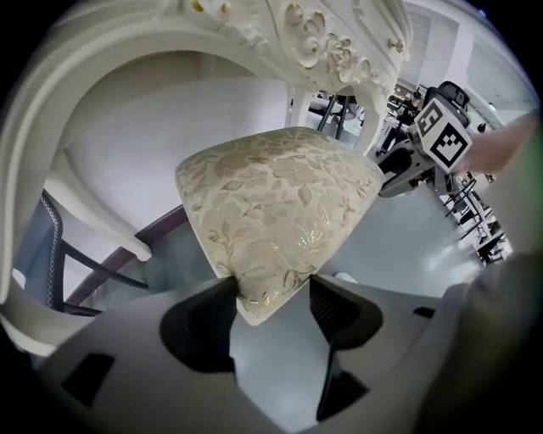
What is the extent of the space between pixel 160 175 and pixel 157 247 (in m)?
0.347

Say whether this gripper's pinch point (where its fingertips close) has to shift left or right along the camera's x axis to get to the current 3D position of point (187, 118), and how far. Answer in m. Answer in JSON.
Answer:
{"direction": "left", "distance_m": 0.294}

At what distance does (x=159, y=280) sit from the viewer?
0.404m

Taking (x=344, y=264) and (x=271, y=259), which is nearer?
(x=271, y=259)

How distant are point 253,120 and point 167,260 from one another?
0.742m

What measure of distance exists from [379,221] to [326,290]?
34.44 inches

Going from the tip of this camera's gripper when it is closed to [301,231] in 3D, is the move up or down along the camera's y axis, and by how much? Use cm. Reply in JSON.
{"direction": "up", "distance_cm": 4.1}

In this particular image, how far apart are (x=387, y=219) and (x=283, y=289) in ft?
3.073

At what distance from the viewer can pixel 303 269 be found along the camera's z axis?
0.095 metres

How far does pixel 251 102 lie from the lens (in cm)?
42.9

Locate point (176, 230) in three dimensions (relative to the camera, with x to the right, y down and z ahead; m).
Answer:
(-0.478, 0.071, 0.549)

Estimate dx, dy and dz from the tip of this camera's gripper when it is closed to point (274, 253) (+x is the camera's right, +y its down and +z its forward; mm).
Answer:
(-6, -25, -11)

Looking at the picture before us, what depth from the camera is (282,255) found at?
0.099 meters

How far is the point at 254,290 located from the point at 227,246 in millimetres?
40

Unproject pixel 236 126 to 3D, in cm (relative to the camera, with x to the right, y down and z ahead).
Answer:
(-15.4, -38.6, 47.2)

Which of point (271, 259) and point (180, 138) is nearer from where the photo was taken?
point (271, 259)

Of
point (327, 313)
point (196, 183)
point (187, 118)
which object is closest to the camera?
point (327, 313)

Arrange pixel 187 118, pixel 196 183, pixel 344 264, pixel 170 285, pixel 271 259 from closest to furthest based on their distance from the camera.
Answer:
1. pixel 271 259
2. pixel 196 183
3. pixel 187 118
4. pixel 170 285
5. pixel 344 264

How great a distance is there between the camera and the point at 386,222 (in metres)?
0.654

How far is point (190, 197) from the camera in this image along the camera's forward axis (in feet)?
0.377

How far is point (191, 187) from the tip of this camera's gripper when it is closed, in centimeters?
12.5

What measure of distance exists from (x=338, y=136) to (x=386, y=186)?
820mm

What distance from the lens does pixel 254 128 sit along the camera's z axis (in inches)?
21.07

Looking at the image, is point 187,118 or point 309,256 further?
point 187,118

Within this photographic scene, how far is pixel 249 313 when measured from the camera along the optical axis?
0.083 metres

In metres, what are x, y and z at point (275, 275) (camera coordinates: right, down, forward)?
(0.002, 0.045, 0.092)

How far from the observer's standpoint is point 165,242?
51.0cm
